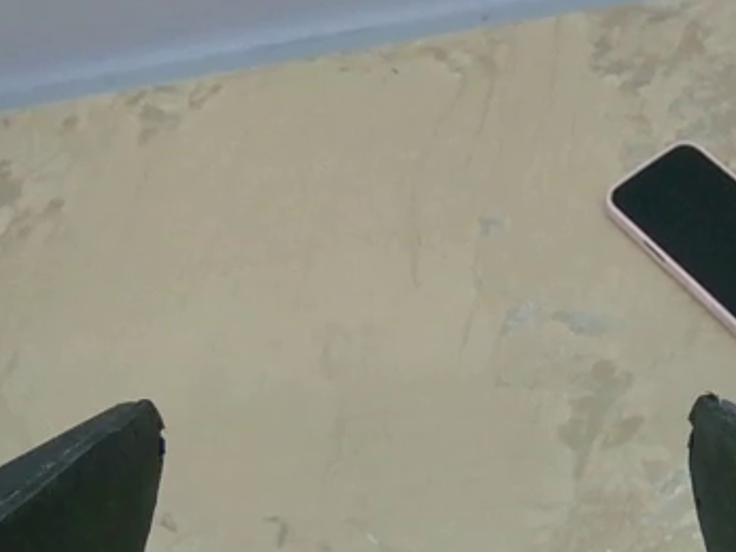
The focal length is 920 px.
> Could you estimate how far the pink case at (732, 245) is from the camera?
Around 21.4 inches.
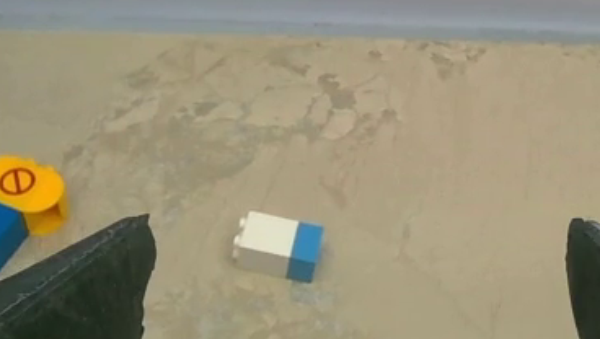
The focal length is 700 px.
> Could you estimate how far the spot at pixel (22, 139) is from the camera?
Around 23.5 inches.
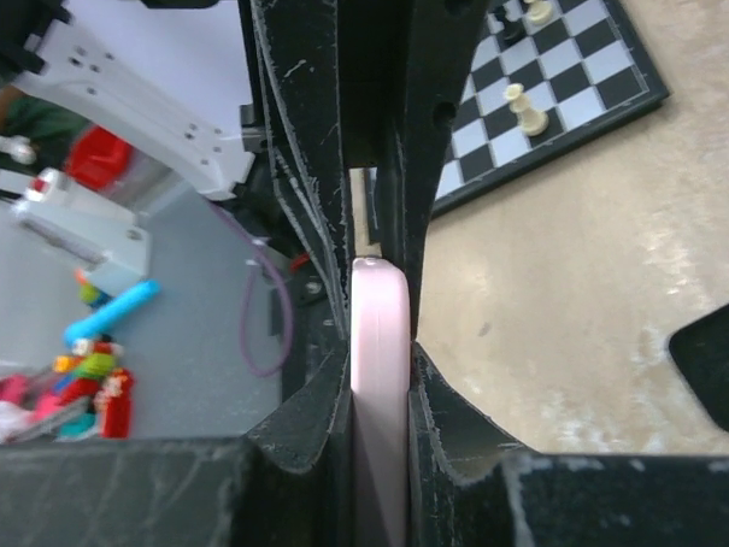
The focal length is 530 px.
> Could you estimate how far the spot at pixel (118, 387) is from the camera?
Around 30.8 inches.
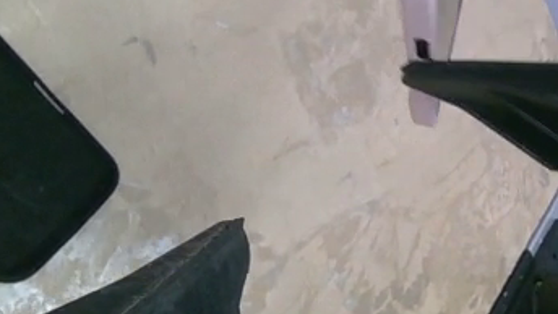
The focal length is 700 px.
> Could you estimate how far the spot at pixel (208, 275) is from the camera?
Around 5.1 inches.
